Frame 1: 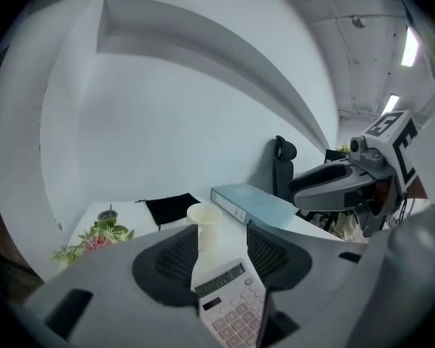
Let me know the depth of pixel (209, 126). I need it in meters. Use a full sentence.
Pixel (209, 126) lies at roughly 0.503 m from the camera.
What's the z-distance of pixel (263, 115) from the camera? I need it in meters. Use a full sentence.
From the lens, pixel (263, 115) is about 0.662 m away.
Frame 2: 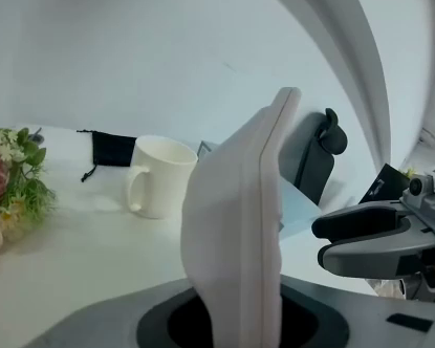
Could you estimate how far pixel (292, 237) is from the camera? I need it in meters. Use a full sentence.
The range from the camera to pixel (292, 237) is 0.304 m.
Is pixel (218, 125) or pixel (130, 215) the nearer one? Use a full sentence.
From the camera's viewpoint, the closer of pixel (218, 125) and pixel (130, 215) is pixel (130, 215).
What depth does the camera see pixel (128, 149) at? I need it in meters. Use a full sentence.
Pixel (128, 149) is at a depth of 0.352 m.
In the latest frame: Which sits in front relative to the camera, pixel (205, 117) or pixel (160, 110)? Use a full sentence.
Of pixel (205, 117) and pixel (160, 110), the one in front from the camera's view is pixel (160, 110).
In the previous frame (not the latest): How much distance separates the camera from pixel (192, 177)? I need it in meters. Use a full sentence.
The range from the camera to pixel (192, 177) is 0.527 m.
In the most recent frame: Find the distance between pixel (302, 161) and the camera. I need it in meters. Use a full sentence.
Looking through the camera, pixel (302, 161) is about 0.556 m away.
